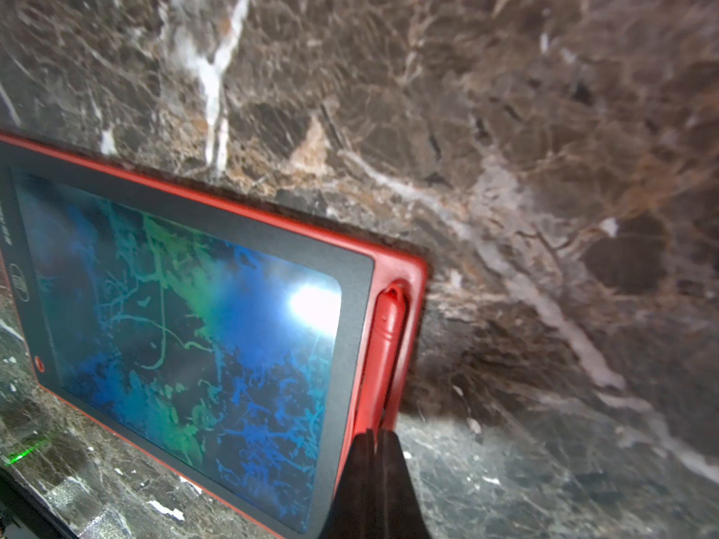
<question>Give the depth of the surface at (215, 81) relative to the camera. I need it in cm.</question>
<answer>Maybe 9.9 cm.</answer>
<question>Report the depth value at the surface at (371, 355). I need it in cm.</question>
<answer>Looks like 9.3 cm.</answer>
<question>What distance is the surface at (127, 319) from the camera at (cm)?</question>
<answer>Estimated at 14.4 cm.</answer>
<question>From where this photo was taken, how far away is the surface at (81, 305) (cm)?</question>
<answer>I'd estimate 15.6 cm.</answer>
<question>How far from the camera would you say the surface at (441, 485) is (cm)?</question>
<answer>Its depth is about 10.5 cm.</answer>
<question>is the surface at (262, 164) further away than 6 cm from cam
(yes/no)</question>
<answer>Yes.</answer>
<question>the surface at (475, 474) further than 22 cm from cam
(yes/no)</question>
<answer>No.</answer>
